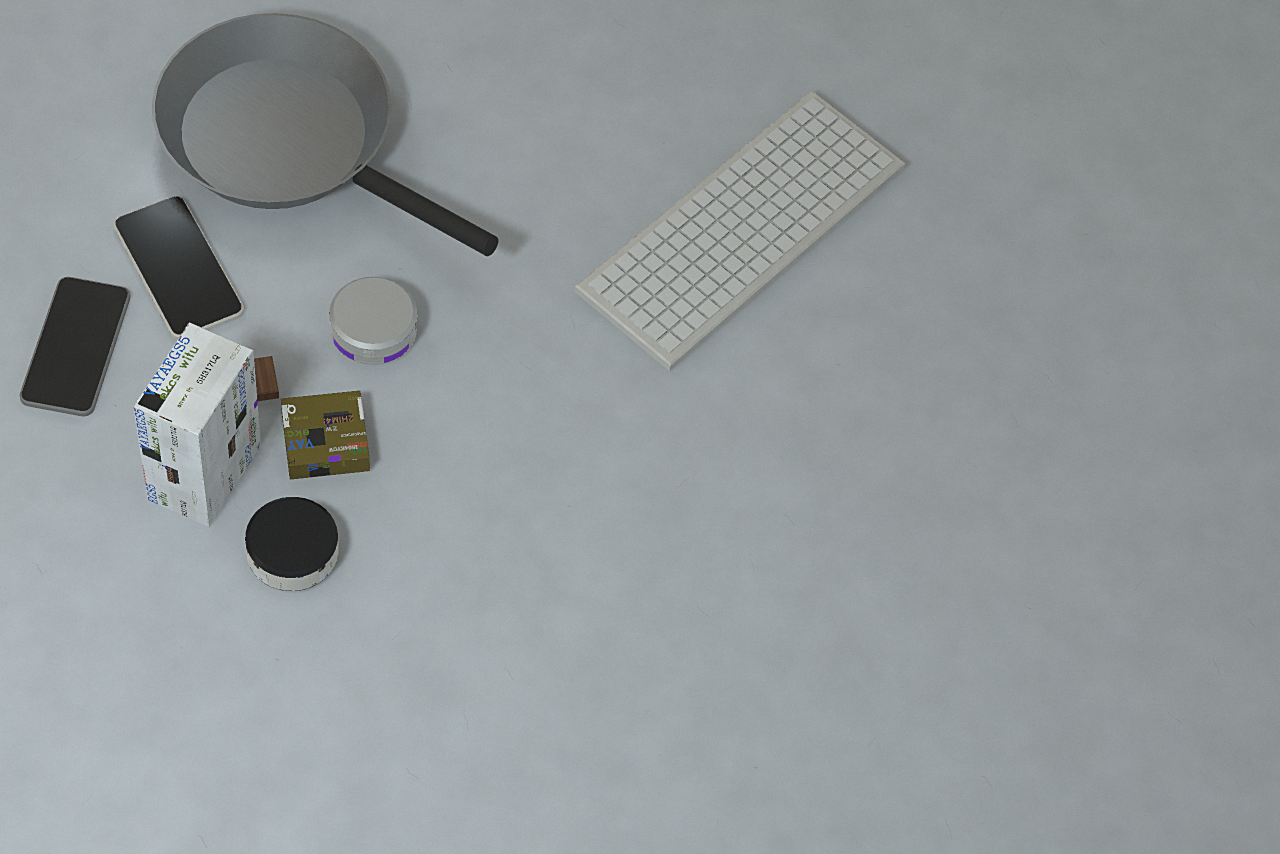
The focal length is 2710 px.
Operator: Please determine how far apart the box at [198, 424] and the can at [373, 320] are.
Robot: Roughly 0.28m in a straight line.
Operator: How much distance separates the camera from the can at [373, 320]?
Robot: Its depth is about 2.62m.
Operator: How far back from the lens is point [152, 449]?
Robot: Depth: 2.45m.
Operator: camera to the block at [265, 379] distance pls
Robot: The block at [265, 379] sits about 2.60m away.
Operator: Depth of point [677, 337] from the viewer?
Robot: About 2.66m.
